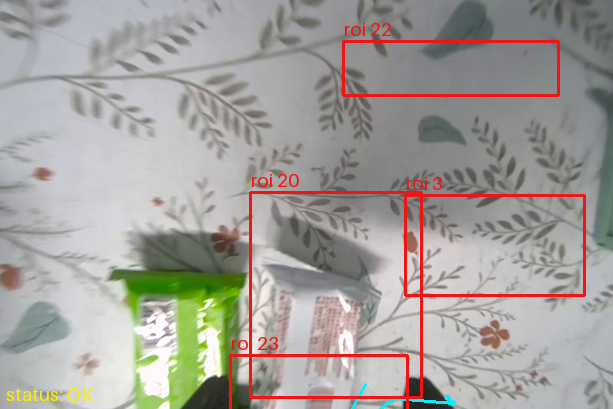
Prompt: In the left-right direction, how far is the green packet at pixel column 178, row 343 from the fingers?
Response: 0.062 m left

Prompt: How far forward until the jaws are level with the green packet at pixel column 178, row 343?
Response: 0.033 m

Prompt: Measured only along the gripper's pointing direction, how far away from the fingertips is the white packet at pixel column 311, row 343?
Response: 0.034 m

